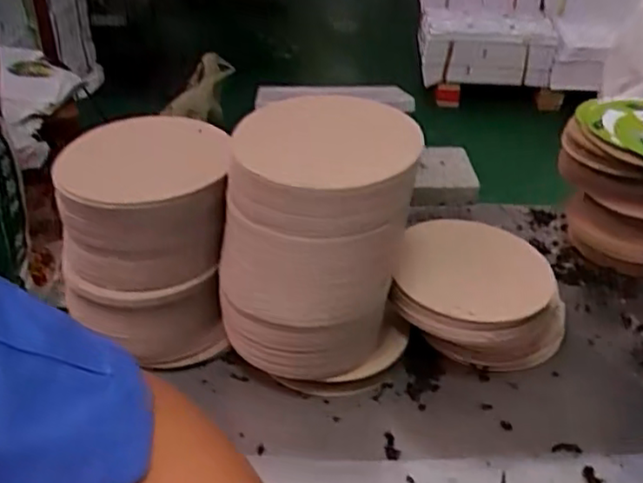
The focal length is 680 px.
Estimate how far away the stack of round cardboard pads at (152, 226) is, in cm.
64.8
